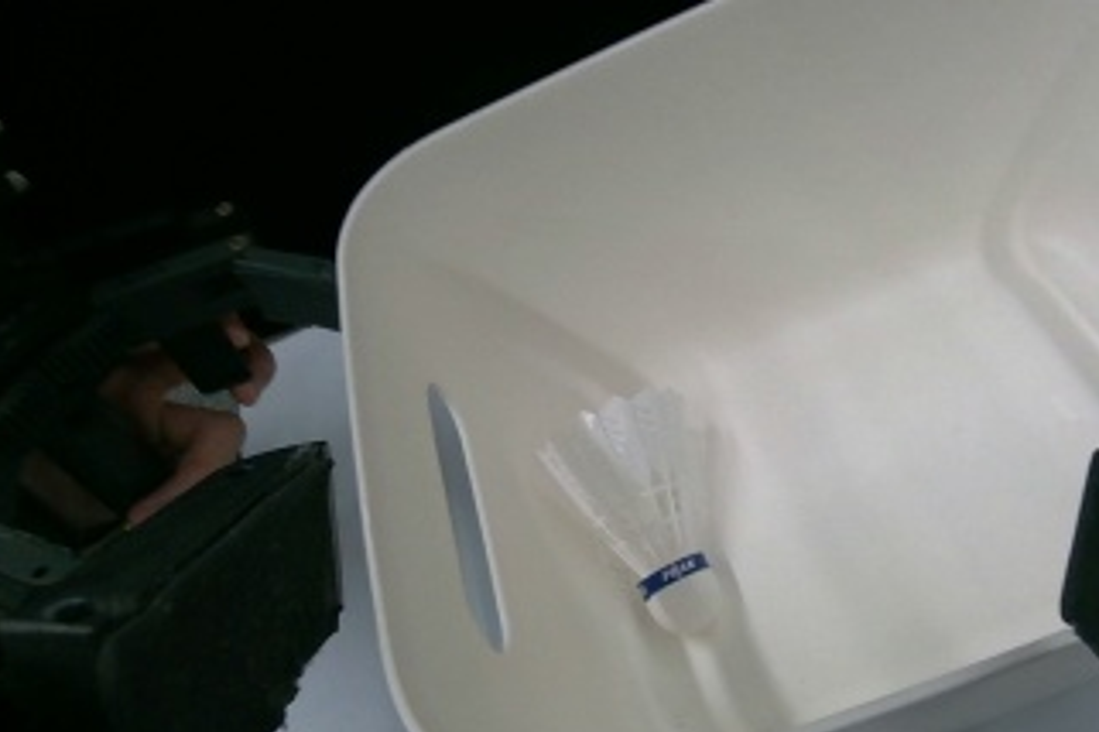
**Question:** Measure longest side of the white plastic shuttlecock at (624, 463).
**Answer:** It comes to about 3.0 inches.

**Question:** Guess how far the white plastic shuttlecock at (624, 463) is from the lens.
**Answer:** Estimated at 10.4 inches.

